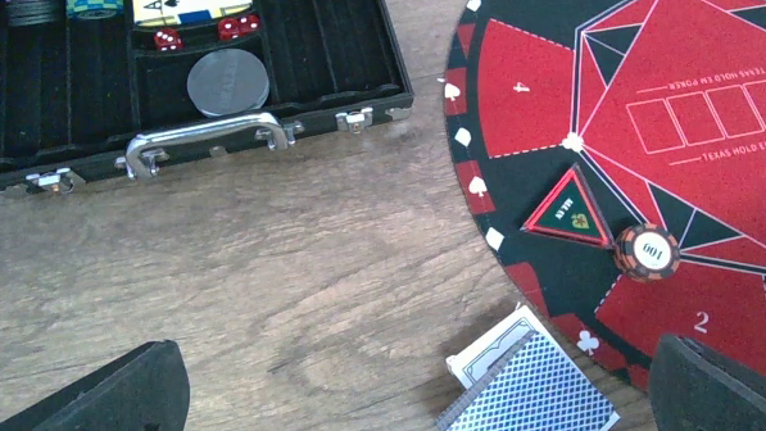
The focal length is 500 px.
If the black hinged case at pixel (95, 104) were pushed sideways toward the image's nearest edge, would it go left or right?
A: right
B: left
=> B
Which vertical edge of the picture, left or right, is furthest from the grey disc?
A: right
B: left
=> A
Poking the grey disc so it moves away from the image's vertical centre line: left or right side?
A: right
B: left
=> A
